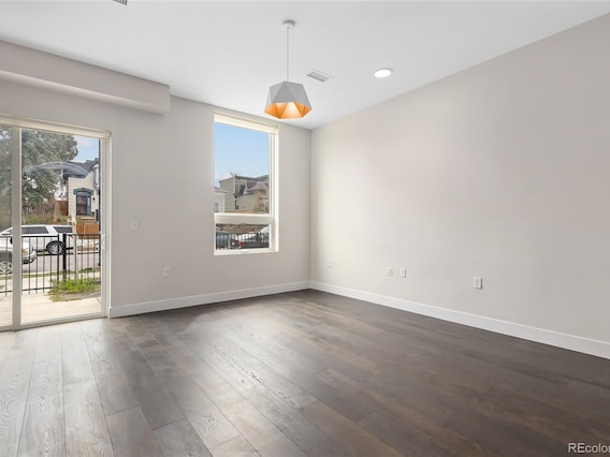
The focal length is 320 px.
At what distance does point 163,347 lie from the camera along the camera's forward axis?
2.96m

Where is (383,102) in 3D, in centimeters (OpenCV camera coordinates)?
(114, -184, 468)

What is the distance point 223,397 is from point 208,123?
3.83 meters

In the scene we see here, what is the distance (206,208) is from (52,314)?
227 cm

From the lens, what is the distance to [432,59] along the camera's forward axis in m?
3.51

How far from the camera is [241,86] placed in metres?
4.08

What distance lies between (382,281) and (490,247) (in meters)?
1.54

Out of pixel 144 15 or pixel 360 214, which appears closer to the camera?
pixel 144 15

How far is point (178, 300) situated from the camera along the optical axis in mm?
4407

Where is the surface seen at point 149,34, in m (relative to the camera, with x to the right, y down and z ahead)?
(-1.47, -1.83, 2.97)

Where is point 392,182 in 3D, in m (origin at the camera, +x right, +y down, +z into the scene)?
(1.24, -0.65, 4.58)

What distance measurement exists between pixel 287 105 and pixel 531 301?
3114mm

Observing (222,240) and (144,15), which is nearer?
(144,15)

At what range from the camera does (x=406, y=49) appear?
331cm

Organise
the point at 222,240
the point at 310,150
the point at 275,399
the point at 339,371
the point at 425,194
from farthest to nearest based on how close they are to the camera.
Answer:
the point at 310,150, the point at 222,240, the point at 425,194, the point at 339,371, the point at 275,399

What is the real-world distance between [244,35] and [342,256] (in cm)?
347

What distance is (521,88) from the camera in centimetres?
334

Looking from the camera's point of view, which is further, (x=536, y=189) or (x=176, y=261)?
(x=176, y=261)

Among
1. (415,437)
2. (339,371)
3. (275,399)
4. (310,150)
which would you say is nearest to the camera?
(415,437)

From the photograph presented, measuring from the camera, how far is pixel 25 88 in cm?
331

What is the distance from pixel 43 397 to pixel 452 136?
456 centimetres

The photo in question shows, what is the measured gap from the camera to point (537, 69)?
324 centimetres

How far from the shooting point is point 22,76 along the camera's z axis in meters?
3.11
